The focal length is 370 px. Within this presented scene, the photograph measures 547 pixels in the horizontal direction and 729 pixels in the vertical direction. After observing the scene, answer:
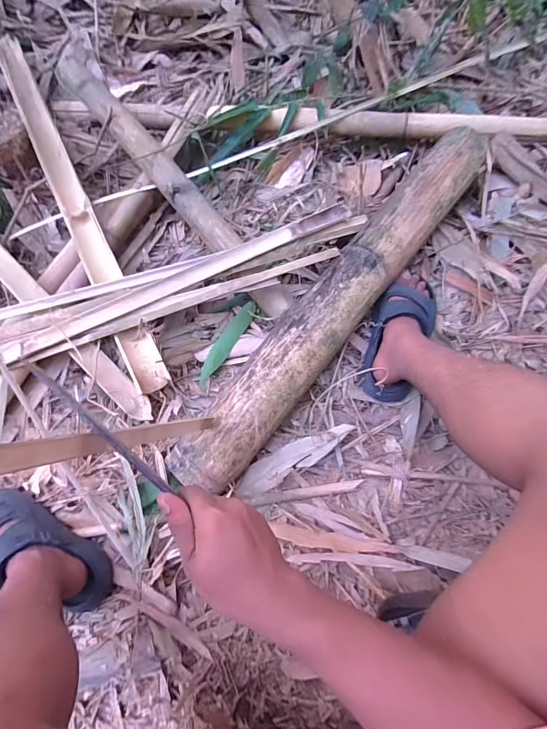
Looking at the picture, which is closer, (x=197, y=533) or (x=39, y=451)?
(x=39, y=451)

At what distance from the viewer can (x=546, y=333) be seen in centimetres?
66.5

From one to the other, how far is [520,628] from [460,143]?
785mm

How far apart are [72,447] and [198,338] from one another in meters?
0.467

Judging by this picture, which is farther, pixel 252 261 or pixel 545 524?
pixel 252 261

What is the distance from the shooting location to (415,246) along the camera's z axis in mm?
697

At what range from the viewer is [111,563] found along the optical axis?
2.026 feet

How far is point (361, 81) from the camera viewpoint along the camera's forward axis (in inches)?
37.82

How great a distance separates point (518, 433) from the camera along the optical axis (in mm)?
363

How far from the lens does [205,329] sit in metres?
0.771

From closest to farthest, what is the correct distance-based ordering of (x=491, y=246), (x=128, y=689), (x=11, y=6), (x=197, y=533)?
(x=197, y=533), (x=128, y=689), (x=491, y=246), (x=11, y=6)

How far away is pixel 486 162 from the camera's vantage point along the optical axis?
719 millimetres

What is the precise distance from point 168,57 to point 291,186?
50.5cm

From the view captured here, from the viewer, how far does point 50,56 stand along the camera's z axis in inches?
35.51

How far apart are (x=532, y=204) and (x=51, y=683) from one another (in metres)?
1.003

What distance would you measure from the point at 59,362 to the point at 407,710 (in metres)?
0.747

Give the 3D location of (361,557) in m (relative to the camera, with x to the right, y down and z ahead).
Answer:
(0.131, 0.285, 0.539)

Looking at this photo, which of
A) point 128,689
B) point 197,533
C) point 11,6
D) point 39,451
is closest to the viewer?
point 39,451

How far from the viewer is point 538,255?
68.5 centimetres

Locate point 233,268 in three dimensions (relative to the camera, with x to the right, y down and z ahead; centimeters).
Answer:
(-7.7, -18.6, 70.5)

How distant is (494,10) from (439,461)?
1.252 m

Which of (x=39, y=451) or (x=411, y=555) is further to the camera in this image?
(x=411, y=555)

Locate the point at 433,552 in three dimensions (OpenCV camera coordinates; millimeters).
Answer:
(236, 278, 539)
